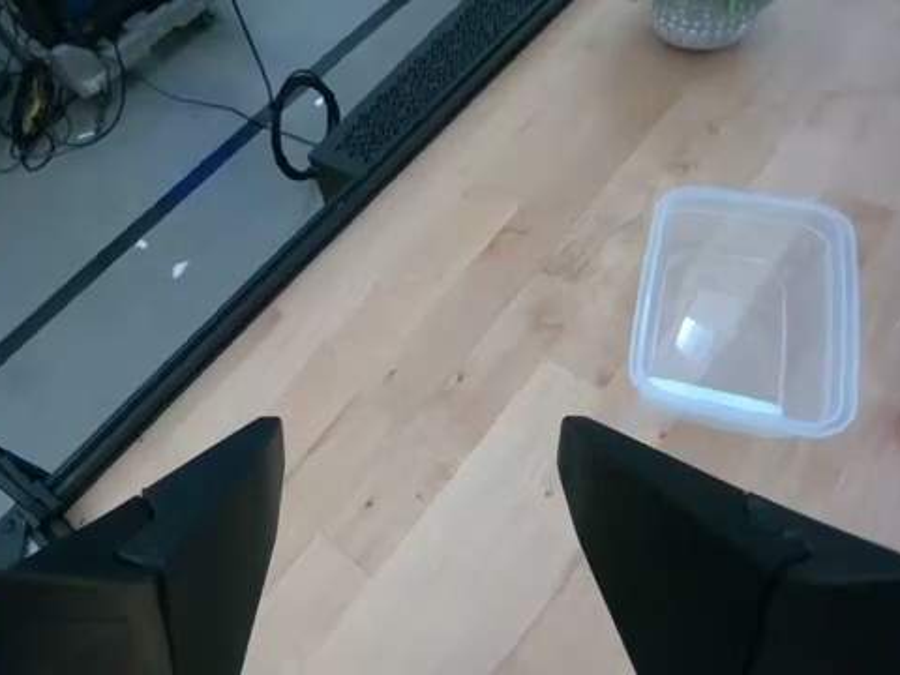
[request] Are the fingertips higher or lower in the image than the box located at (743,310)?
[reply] Lower
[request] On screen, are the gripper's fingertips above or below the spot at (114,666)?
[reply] Above
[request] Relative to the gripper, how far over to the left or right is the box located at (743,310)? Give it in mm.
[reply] Right: 253 millimeters
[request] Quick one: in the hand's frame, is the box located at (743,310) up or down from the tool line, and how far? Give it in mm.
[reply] Down: 69 millimeters
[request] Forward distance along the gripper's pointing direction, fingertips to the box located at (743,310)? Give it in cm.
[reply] 31.6 centimeters
